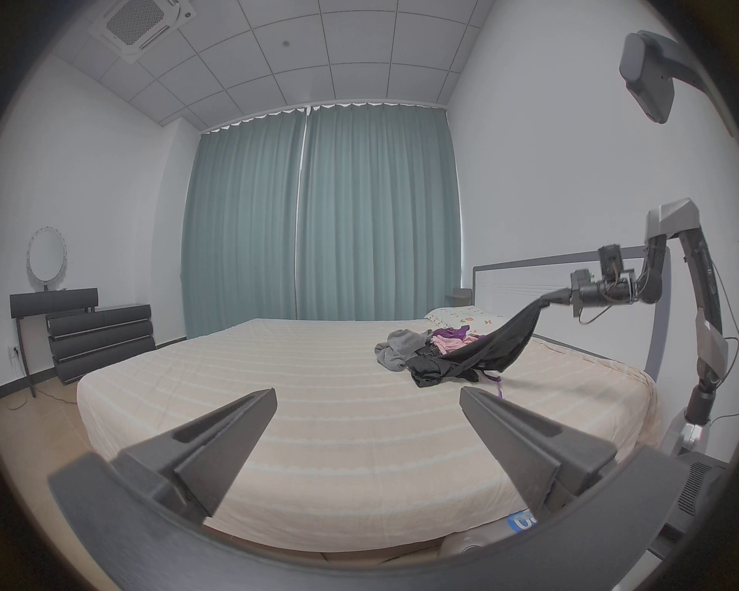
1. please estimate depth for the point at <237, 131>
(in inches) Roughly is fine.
72 inches
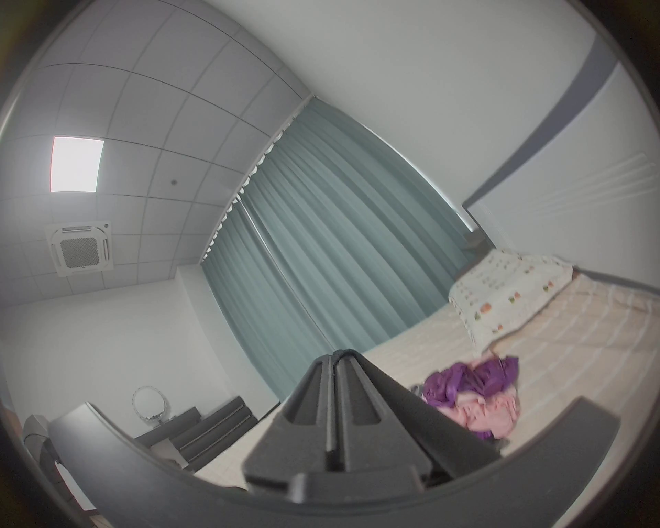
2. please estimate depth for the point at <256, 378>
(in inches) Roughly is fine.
96 inches
